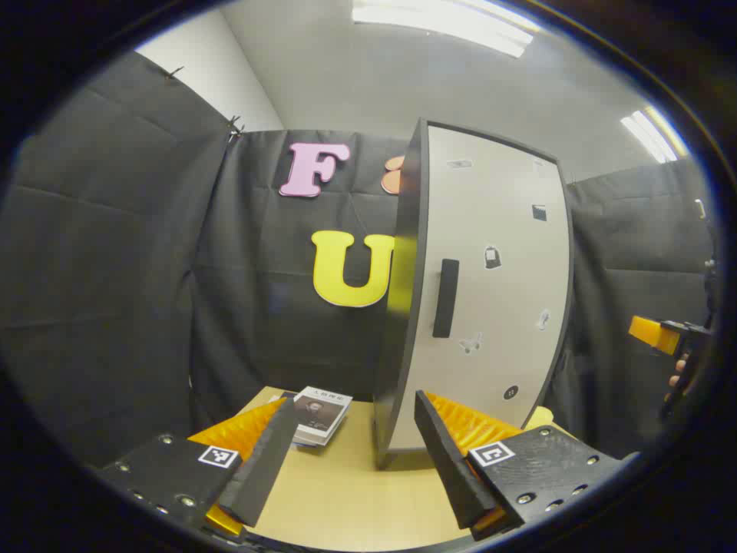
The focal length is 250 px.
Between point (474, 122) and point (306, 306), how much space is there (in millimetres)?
2677

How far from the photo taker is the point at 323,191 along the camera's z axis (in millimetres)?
1041

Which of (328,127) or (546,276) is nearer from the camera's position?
(546,276)

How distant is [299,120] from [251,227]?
2.477 m

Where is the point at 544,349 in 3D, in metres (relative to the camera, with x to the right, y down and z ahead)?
(0.400, 0.184, 0.426)

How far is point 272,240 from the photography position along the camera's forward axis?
970mm

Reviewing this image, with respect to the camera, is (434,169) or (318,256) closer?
(434,169)

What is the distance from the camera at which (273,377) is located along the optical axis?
0.924 metres

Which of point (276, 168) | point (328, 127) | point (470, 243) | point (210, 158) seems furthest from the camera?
point (328, 127)

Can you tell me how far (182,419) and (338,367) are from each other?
29.48 inches

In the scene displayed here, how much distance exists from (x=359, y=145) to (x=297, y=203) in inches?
19.37

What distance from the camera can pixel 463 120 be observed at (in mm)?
2017

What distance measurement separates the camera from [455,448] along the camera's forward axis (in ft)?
0.256

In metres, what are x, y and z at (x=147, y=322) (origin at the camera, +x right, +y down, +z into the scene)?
(-0.729, 0.174, 0.550)

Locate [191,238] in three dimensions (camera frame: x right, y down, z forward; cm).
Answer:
(-70.6, -17.7, 78.9)

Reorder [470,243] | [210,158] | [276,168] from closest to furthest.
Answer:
1. [470,243]
2. [210,158]
3. [276,168]

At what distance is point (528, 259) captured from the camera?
42.8 cm

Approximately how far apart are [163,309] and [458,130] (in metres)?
1.067

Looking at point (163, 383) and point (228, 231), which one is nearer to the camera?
point (163, 383)

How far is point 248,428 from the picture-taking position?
9.4 cm

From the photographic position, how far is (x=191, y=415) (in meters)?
0.704

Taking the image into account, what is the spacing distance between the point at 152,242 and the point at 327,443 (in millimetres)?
941

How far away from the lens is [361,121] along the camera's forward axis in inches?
93.76
